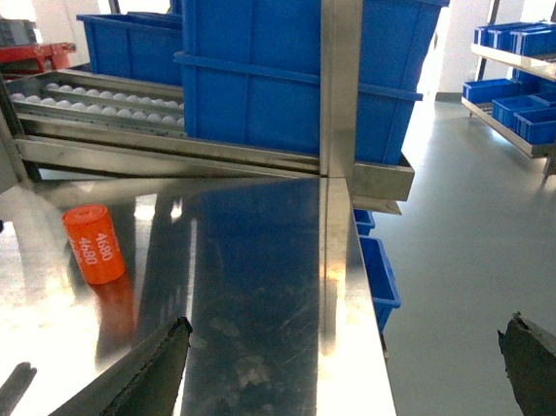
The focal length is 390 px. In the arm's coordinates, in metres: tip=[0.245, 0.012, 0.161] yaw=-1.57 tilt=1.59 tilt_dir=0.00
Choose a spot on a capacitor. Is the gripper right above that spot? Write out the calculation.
Capacitor: pixel (92, 244)
Going straight down, the gripper lands: below the picture
Error right in the picture ≈ -0.251 m
Error up in the picture ≈ 0.293 m
Picture right, in the arm's axes = (cos(yaw), sin(yaw)) = (cos(-1.57), sin(-1.57)) = (0.001, -1.000)
Picture up, in the arm's axes = (-sin(yaw), cos(yaw)) = (1.000, 0.001)
Move = error right × picture right + error up × picture up = -0.251 × (0.001, -1.000) + 0.293 × (1.000, 0.001) = (0.293, 0.251) m
Target = tip + move = (0.245, 0.012) + (0.293, 0.251) = (0.538, 0.263) m
Length of the move = √(0.293² + 0.251²) = 0.386 m
Lined up (within 0.02 m)? 0.386 ≥ 0.02, so no
